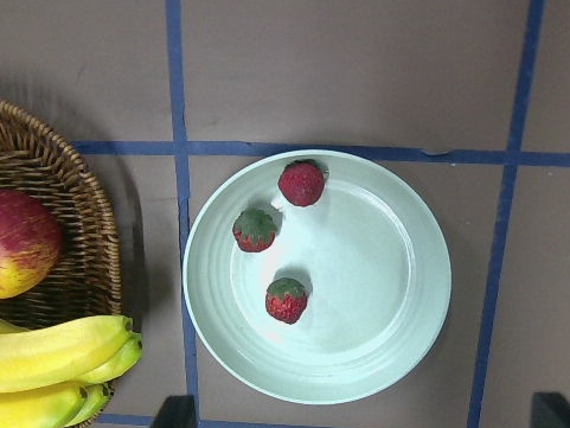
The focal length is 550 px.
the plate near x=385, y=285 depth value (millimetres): 421
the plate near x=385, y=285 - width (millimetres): 195
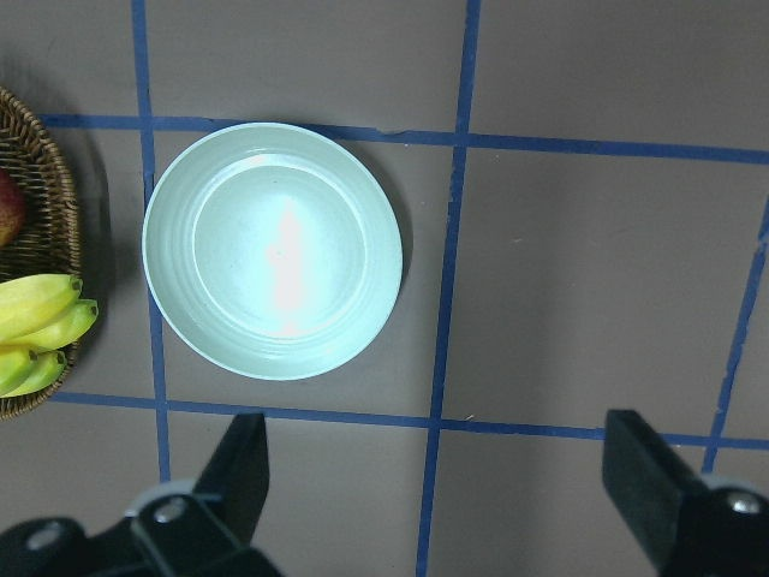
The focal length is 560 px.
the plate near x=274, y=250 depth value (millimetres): 440
